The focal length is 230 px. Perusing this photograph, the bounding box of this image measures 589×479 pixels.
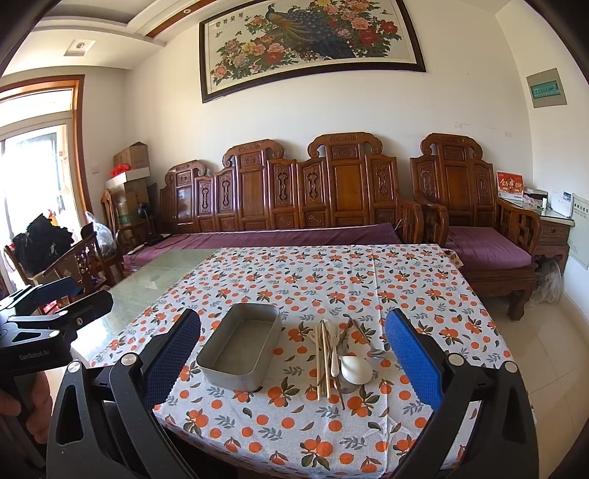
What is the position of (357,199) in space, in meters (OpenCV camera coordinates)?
(0.434, -0.332, 1.466)

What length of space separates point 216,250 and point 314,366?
80.3 centimetres

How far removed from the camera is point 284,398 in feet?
1.073

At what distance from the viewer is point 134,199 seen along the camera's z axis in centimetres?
174.9

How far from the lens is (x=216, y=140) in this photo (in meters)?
1.686

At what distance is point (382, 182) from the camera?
140.0cm

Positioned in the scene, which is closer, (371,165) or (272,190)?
(371,165)

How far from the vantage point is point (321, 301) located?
0.586 metres

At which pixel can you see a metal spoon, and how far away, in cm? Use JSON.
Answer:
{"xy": [377, 353], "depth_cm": 39.3}

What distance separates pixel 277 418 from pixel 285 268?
1.805 ft

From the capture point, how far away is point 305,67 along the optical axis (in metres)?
1.277

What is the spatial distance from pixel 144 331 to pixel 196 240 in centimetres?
119.7

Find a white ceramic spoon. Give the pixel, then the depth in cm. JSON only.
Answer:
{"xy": [353, 368], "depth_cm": 34.1}

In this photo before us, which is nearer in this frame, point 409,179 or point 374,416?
point 374,416

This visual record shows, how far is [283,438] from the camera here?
0.254 m

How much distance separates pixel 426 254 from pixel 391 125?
105.9cm

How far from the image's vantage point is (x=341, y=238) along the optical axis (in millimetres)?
1301

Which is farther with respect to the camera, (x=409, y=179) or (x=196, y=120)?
(x=196, y=120)

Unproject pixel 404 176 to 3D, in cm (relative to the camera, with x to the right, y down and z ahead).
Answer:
(78.5, -51.2, 141.0)
